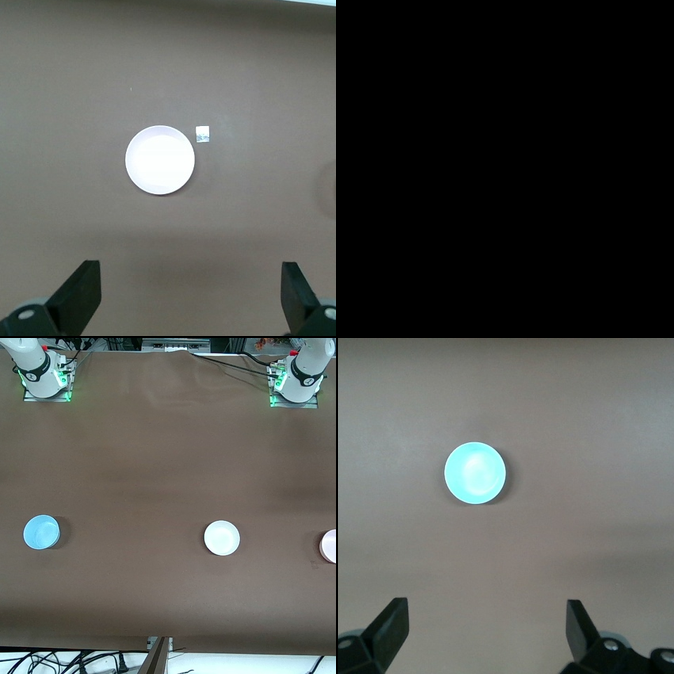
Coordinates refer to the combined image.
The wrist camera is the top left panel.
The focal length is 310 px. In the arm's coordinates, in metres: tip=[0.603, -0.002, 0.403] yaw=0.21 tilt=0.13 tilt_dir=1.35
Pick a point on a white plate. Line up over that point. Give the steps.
White plate: pixel (160, 159)
Spot straight below the gripper: (194, 192)
Gap right in the image: about -0.062 m
Gap up in the image: about 0.063 m
Image right, in the arm's axes = (cos(yaw), sin(yaw)) = (cos(0.21), sin(0.21)) = (0.978, 0.208)
Image up, in the arm's axes = (-sin(yaw), cos(yaw)) = (-0.208, 0.978)
Move = gap right * image right + gap up * image up = -0.062 * (0.978, 0.208) + 0.063 * (-0.208, 0.978) = (-0.074, 0.049) m
Target = tip + move = (0.603, -0.002) + (-0.074, 0.049) = (0.529, 0.047) m
Distance to move = sqrt((-0.074)^2 + 0.049^2) = 0.089 m
Lined up to begin with (within 0.02 m)? 0.089 >= 0.02, so no
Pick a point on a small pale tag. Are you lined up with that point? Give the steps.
Small pale tag: pixel (203, 135)
Spot straight below the gripper: (194, 192)
Gap right in the image: about 0.018 m
Gap up in the image: about 0.108 m
Image right, in the arm's axes = (cos(yaw), sin(yaw)) = (cos(0.21), sin(0.21)) = (0.978, 0.208)
Image up, in the arm's axes = (-sin(yaw), cos(yaw)) = (-0.208, 0.978)
Move = gap right * image right + gap up * image up = 0.018 * (0.978, 0.208) + 0.108 * (-0.208, 0.978) = (-0.005, 0.109) m
Target = tip + move = (0.603, -0.002) + (-0.005, 0.109) = (0.598, 0.107) m
Distance to move = sqrt((-0.005)^2 + 0.109^2) = 0.109 m
Lined up (within 0.02 m)? 0.109 >= 0.02, so no
